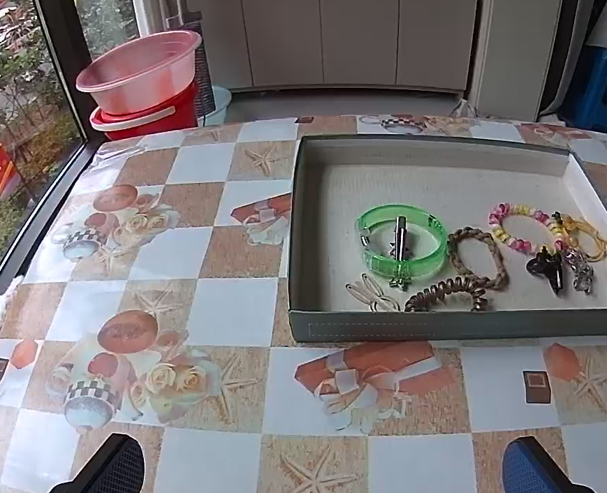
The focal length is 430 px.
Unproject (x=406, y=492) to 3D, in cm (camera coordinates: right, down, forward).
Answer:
(5.9, 14.1, 21.5)

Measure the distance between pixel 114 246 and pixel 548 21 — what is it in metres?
1.563

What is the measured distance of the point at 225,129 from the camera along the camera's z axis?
492 millimetres

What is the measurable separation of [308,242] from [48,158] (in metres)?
1.161

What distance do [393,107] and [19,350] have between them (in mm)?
1617

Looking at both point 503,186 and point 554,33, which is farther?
point 554,33

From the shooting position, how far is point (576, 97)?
1459 millimetres

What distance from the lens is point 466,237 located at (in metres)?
0.346

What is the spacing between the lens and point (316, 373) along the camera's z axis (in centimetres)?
27.6

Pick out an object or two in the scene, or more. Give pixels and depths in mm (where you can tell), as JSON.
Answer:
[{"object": "shallow grey tray", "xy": [471, 326], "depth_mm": 269}, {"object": "yellow flower band", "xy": [586, 239]}, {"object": "brown coil hair tie", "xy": [446, 298]}, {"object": "green bangle", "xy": [401, 249]}, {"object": "brown braided bracelet", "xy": [478, 260]}, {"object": "desk", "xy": [205, 312], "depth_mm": 319}]

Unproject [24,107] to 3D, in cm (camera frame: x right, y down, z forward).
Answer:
(-79.1, -43.1, 100.7)

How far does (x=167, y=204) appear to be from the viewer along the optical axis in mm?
413

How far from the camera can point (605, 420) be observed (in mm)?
227

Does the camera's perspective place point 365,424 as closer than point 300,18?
Yes

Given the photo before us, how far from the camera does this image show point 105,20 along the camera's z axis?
4.438 feet

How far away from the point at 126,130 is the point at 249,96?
0.765 m

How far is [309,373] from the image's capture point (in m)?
0.276

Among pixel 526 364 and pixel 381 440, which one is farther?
pixel 526 364
